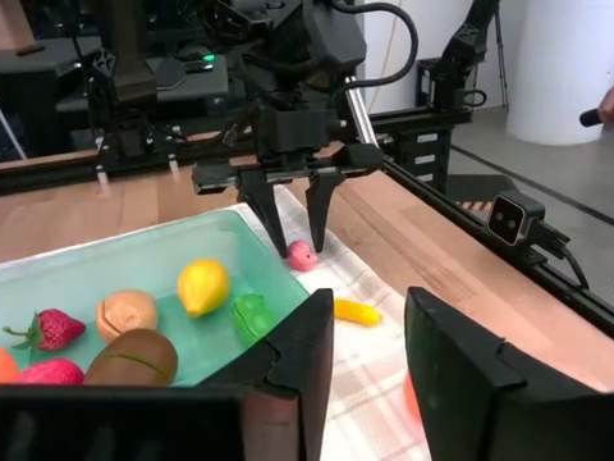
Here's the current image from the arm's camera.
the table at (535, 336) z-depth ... 31.3 cm
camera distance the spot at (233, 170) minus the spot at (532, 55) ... -255.7 cm
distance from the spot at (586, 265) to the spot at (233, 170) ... 186.3 cm
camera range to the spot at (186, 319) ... 36.1 cm
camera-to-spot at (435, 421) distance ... 8.0 cm
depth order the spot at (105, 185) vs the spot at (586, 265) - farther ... the spot at (586, 265)
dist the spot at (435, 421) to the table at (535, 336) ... 28.3 cm
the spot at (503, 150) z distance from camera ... 302.1 cm
